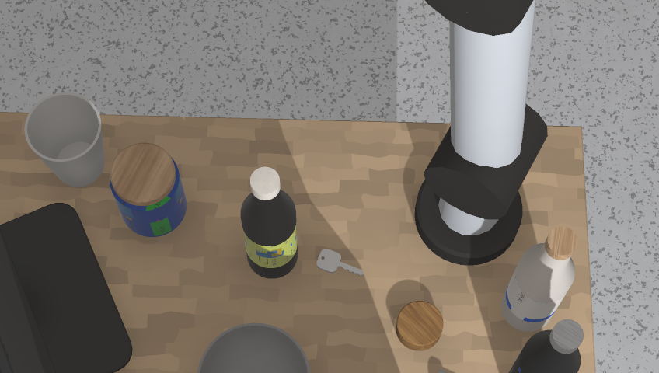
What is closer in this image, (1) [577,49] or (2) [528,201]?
(2) [528,201]

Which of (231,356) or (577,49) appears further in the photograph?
(577,49)

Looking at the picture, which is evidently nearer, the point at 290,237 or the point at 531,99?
the point at 290,237

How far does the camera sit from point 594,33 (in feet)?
8.566

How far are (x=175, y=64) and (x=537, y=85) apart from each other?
735mm

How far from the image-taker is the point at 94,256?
4.860ft

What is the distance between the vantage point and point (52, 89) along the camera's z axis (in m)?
2.552

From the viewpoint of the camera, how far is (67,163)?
142.7cm

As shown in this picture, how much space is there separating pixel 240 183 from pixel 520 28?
0.553m

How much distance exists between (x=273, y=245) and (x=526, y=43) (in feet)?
1.336

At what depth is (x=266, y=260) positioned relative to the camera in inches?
55.94

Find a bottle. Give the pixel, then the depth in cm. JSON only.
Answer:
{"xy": [552, 350], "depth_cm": 124.4}

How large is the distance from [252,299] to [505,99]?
0.452 meters

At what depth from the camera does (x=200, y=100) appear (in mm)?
2545

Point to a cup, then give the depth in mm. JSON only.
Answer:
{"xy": [67, 137], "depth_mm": 1527}

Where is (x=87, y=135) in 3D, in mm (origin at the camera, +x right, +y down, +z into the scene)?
(-291, -61, 1523)

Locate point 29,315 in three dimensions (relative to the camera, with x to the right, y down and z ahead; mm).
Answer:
(-309, 133, 1309)

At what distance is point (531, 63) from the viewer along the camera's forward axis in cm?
258.4

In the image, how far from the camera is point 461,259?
4.816 ft
